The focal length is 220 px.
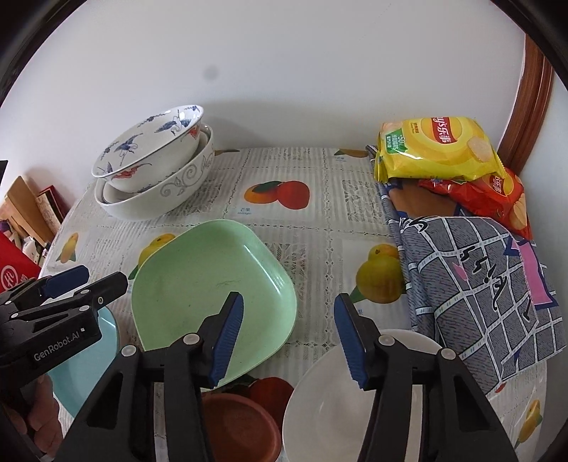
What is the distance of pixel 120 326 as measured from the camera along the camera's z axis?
17.7cm

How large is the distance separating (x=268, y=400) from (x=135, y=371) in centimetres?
13.0

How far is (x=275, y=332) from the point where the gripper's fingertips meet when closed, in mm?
58

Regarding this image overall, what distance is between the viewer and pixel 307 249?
0.223 m

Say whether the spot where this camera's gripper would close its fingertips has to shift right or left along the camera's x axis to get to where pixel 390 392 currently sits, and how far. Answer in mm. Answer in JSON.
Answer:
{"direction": "right", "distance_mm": 30}

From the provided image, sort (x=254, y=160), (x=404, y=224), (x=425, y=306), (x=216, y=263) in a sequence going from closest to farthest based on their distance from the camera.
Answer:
(x=425, y=306), (x=404, y=224), (x=216, y=263), (x=254, y=160)

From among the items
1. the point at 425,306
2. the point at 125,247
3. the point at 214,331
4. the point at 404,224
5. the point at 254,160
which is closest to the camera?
the point at 214,331

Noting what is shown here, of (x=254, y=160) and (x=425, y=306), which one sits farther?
(x=254, y=160)

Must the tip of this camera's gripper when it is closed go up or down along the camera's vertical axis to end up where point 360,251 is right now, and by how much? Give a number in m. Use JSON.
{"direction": "up", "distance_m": 0.027}

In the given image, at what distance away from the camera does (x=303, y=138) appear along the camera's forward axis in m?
0.344

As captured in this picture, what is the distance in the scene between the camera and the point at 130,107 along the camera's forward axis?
272 millimetres

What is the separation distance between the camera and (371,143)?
0.340 metres

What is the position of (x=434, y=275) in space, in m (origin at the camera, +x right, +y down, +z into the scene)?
(0.119, 0.027, 0.148)

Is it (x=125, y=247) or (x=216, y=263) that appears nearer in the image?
(x=216, y=263)

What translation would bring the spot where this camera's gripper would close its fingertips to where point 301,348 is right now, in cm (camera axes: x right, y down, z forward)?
(1.0, 5.4, 4.1)

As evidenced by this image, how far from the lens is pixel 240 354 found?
0.166 meters

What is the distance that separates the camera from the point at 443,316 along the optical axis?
0.129 metres

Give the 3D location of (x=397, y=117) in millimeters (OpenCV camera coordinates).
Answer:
(185, -212, 295)

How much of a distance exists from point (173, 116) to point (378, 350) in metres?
0.391

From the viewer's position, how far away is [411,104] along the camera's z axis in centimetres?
27.0

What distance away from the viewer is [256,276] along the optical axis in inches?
8.23

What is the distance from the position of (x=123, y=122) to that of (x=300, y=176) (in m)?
0.375

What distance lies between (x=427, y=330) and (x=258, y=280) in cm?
16.1

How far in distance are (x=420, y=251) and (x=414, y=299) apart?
4.4cm

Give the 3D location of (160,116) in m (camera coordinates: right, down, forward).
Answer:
(-0.213, -0.210, 0.274)

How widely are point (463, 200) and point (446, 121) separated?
0.112m
